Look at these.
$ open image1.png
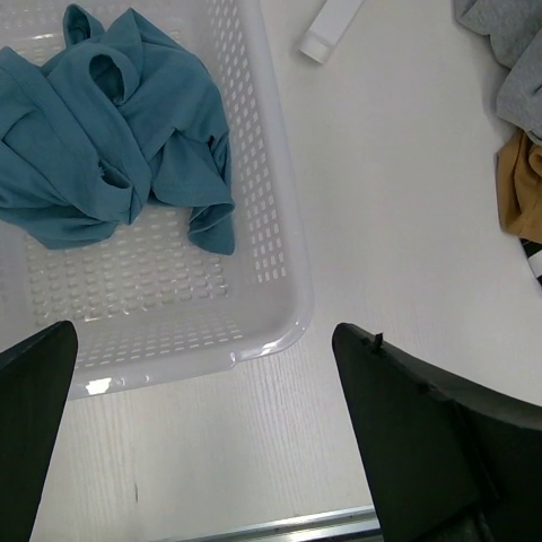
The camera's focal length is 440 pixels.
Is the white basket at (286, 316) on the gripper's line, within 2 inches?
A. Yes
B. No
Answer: B
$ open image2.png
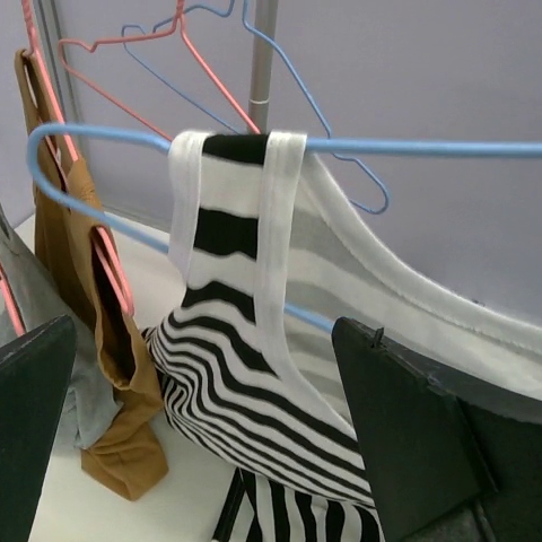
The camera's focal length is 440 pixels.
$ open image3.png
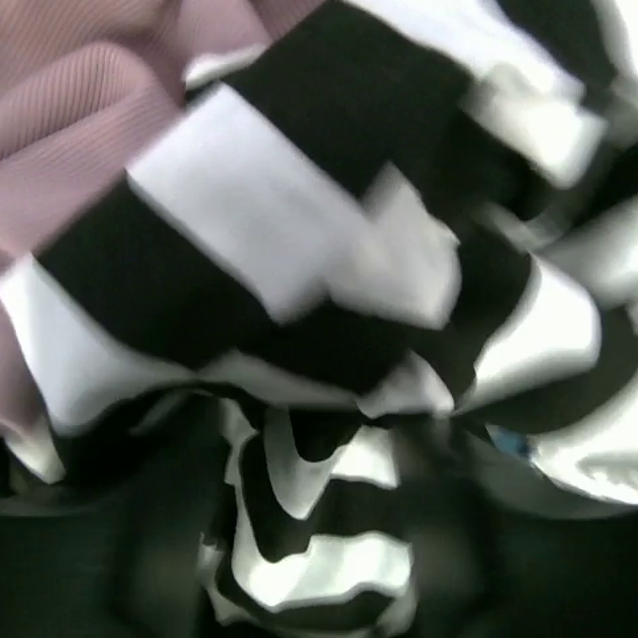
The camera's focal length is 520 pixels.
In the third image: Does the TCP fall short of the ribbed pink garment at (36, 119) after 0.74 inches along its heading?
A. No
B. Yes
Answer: B
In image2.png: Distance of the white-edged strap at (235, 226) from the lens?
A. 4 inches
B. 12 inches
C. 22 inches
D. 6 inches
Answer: D
